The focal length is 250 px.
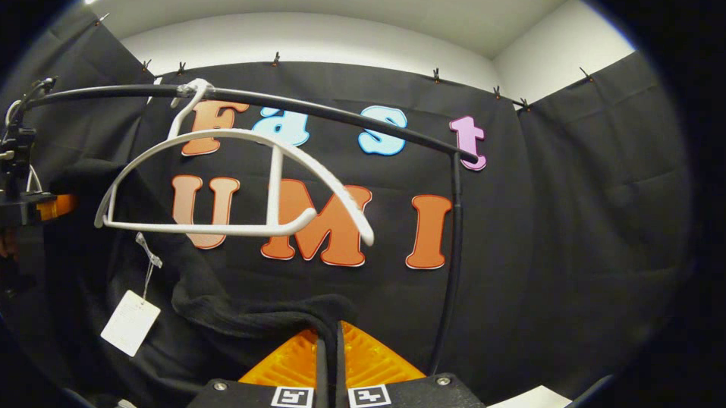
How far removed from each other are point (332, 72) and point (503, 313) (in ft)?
5.08

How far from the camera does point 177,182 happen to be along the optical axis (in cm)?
87.1

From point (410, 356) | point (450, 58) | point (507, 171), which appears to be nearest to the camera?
point (410, 356)

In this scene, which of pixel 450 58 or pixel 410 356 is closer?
pixel 410 356

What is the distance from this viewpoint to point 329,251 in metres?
0.89

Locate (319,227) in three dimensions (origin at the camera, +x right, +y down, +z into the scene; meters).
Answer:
(-0.165, 0.100, 0.904)

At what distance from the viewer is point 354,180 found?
3.106 ft

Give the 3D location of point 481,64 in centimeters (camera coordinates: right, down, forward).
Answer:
(118.8, -146.4, 173.9)

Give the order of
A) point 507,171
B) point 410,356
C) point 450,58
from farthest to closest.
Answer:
point 450,58, point 507,171, point 410,356

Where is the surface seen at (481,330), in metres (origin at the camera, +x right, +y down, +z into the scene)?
(0.553, 0.618, 0.850)

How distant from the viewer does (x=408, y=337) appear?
82.2 cm

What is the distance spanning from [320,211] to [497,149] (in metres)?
0.90

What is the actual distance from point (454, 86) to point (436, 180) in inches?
26.78

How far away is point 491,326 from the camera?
856 millimetres

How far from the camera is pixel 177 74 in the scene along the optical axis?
93.8 cm

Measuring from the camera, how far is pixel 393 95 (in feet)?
3.50

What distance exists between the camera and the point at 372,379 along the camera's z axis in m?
0.07

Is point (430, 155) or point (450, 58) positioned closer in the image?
point (430, 155)

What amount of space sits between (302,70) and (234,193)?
0.79m

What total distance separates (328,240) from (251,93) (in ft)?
2.35

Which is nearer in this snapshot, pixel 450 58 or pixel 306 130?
pixel 306 130

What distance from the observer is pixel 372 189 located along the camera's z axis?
943 millimetres

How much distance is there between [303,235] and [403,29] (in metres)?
1.98
